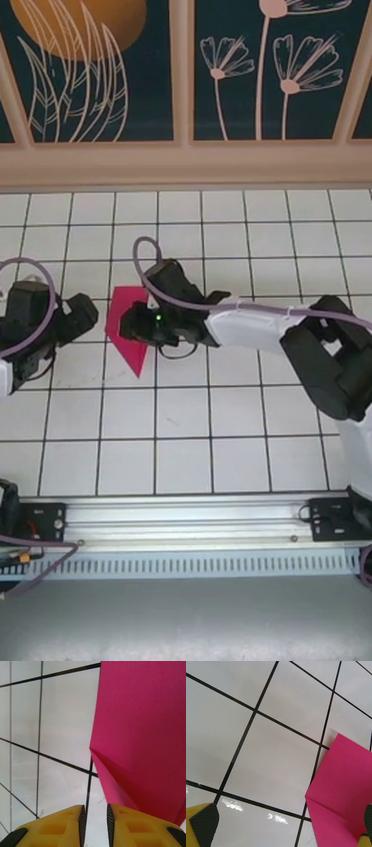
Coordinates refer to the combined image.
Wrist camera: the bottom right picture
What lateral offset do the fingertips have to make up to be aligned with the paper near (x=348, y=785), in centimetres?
I'd say 8.3 cm to the right.

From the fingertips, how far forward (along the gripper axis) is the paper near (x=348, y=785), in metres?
Something like 0.109 m.

